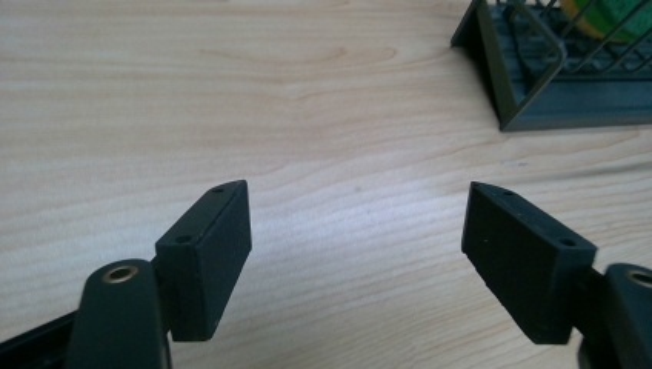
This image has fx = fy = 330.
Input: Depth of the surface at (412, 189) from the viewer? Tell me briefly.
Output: Its depth is about 19.0 centimeters.
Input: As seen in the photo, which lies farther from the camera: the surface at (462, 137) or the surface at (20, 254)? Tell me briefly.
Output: I'd go with the surface at (462, 137).
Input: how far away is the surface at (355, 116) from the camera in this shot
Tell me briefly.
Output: It's about 21.0 centimeters away.
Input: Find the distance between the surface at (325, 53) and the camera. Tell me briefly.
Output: 23.7 centimeters, roughly.
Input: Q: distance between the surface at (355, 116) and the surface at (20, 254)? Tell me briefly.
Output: About 17.6 centimeters, straight-line.
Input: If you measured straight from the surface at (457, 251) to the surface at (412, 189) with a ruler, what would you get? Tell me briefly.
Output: They're about 4.0 centimeters apart.
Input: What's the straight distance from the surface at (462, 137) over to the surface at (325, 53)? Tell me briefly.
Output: My estimate is 11.1 centimeters.
